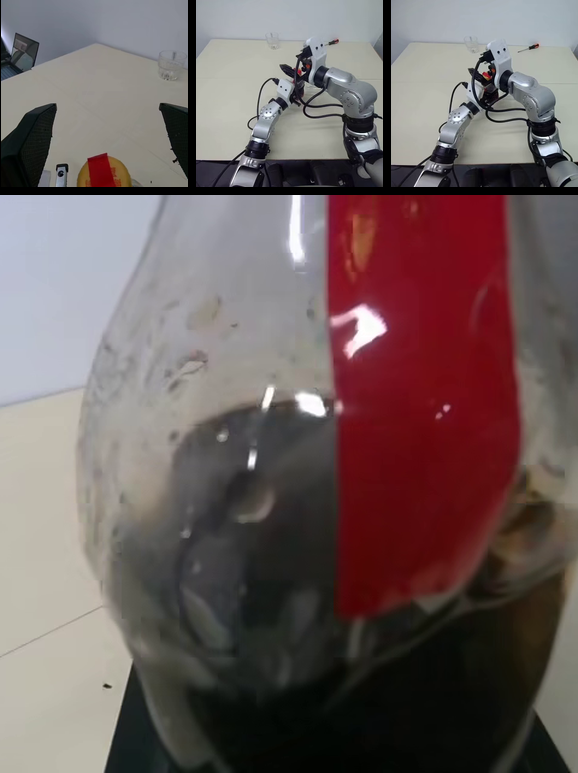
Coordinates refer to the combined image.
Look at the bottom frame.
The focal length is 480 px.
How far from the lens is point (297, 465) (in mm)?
137

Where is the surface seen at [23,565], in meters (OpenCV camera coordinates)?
(-0.154, 0.047, 0.263)

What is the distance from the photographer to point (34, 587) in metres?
0.246

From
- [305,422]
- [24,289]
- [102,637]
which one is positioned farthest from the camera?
[24,289]

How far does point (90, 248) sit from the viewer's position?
516 millimetres

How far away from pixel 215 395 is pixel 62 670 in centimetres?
13.8

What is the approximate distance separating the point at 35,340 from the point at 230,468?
494 mm

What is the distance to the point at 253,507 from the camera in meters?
0.128

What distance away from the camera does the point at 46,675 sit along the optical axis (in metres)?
0.195

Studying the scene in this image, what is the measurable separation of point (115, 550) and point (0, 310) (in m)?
0.483

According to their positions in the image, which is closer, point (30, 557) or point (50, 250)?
point (30, 557)

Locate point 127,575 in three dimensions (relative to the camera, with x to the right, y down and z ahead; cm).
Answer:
(-4.4, 2.5, 12.6)

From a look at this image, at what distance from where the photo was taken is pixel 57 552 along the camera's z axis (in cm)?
27.4

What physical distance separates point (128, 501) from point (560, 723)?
6.84 inches

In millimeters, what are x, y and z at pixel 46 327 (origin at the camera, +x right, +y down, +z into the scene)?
(-278, -179, 520)

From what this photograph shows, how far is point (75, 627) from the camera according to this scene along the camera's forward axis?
22.1 cm

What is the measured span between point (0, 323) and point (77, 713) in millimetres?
469

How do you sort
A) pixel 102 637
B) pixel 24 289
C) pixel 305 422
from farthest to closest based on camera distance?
pixel 24 289
pixel 102 637
pixel 305 422

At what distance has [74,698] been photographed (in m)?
0.186

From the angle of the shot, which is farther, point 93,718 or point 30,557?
point 30,557

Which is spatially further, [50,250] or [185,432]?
[50,250]

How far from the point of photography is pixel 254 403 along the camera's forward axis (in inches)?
6.25
